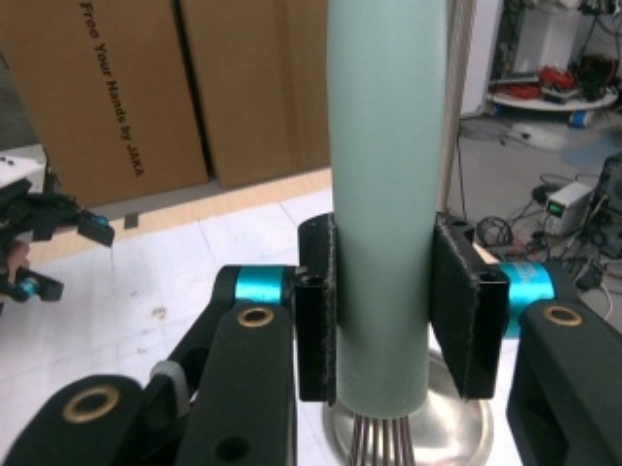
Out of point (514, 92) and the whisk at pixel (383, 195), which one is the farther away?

point (514, 92)

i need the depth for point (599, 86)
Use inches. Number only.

95.9

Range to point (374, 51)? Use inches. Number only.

3.2

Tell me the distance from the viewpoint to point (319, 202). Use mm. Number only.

664

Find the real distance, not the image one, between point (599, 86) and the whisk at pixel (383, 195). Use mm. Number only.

3048

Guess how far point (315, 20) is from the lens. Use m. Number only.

1.813

